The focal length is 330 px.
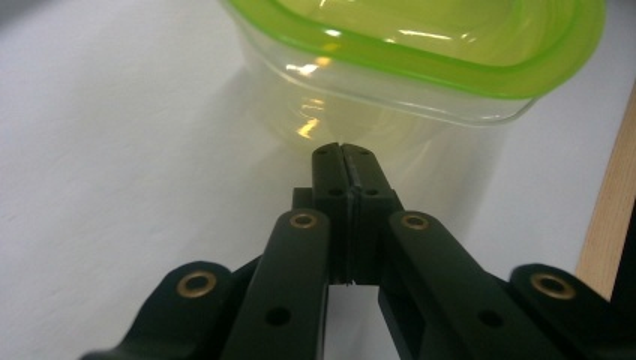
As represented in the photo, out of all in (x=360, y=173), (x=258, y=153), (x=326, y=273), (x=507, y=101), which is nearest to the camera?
(x=326, y=273)

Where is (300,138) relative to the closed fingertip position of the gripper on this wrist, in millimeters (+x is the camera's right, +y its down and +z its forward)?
(-16, -16, 2)

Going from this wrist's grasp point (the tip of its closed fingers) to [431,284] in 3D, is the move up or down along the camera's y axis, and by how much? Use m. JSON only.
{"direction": "down", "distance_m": 0.017}

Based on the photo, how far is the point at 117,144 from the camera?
112 millimetres

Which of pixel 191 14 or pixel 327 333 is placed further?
pixel 191 14

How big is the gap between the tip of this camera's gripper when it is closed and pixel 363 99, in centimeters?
3.7

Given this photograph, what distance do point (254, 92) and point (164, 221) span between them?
0.06m

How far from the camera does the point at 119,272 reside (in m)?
0.10

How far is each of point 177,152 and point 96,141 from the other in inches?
1.07

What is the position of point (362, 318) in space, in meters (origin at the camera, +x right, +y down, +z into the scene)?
(0.014, 0.045, 0.105)

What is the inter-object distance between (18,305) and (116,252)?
26 mm

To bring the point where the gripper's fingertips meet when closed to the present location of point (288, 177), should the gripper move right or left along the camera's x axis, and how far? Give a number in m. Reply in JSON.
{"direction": "left", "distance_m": 0.021}

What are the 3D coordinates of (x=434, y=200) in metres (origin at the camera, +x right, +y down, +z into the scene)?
(0.045, 0.008, 0.126)

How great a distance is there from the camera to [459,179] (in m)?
0.13

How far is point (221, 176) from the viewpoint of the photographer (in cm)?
11.5

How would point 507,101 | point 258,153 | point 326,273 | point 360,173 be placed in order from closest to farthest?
point 326,273, point 360,173, point 258,153, point 507,101

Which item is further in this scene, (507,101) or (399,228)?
(507,101)

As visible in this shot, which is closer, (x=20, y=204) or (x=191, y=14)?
(x=20, y=204)

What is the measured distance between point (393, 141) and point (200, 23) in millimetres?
96

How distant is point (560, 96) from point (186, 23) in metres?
0.18

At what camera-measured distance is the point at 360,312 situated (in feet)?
0.35

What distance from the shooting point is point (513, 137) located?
0.15 m

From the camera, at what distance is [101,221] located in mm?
102

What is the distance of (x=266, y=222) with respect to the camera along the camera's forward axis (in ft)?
0.36

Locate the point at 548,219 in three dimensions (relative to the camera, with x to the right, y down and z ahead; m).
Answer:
(0.094, 0.016, 0.133)

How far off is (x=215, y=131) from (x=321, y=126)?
4.0 cm

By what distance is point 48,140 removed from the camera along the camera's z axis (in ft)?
0.36
